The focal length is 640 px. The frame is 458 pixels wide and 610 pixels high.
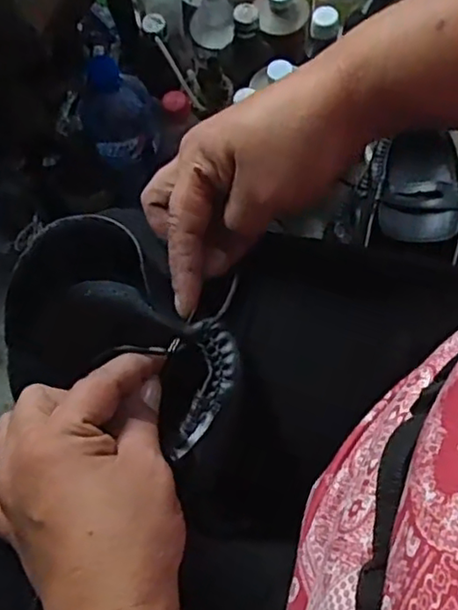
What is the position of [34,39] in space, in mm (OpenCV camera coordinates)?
(-190, -259, 637)

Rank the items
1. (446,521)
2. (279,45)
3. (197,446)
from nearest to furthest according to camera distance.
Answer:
(446,521), (197,446), (279,45)

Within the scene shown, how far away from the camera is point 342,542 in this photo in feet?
0.80

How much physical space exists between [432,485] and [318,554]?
0.09 m

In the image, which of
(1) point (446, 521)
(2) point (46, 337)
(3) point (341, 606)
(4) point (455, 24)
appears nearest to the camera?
(1) point (446, 521)

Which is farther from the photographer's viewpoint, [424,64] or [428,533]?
[424,64]

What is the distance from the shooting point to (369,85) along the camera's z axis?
0.29m

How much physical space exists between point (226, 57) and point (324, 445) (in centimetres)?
64.7

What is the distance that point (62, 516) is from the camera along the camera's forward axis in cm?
24.1

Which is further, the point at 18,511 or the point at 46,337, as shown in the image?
the point at 46,337

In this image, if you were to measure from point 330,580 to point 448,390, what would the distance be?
3.52 inches

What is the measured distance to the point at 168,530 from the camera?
0.25m

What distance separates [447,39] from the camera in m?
0.27

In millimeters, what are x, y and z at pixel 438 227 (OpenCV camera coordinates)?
(223, -82, 694)

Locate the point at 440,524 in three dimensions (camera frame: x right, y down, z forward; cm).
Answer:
(6.0, 6.2, 18.1)

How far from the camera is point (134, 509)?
0.24 meters

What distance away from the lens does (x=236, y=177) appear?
0.30 metres

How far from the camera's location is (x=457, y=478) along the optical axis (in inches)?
7.24

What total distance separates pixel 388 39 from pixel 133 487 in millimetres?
217

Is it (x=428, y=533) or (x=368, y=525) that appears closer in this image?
(x=428, y=533)

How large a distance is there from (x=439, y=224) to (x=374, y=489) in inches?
19.72

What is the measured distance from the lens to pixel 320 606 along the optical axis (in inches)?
9.47

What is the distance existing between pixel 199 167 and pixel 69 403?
0.417ft
